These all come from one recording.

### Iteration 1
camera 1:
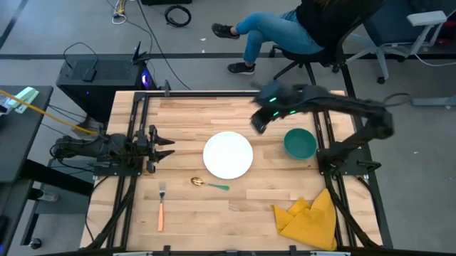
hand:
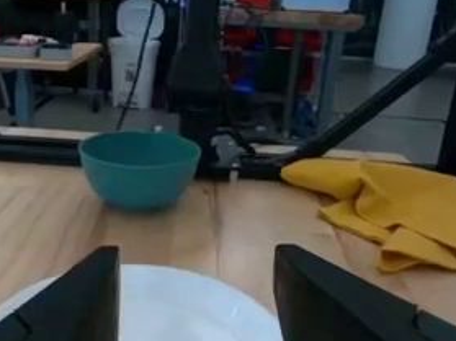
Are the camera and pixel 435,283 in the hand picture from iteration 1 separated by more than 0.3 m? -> Yes.

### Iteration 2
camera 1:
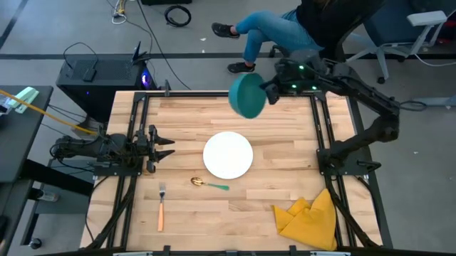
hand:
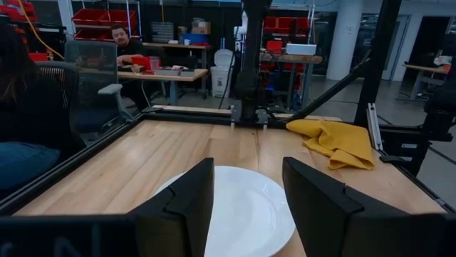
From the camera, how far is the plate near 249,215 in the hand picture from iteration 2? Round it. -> 0.38 m.
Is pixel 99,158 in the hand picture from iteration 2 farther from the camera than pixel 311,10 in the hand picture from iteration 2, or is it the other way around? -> Pixel 311,10 in the hand picture from iteration 2.
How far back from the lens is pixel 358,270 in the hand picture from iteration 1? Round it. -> 0.57 m.
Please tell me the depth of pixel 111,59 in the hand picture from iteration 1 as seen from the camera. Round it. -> 3.76 m.
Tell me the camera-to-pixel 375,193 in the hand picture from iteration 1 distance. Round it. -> 0.71 m.
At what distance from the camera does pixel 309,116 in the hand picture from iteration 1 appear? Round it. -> 3.49 m.
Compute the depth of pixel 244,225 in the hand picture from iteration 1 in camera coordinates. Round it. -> 0.64 m.
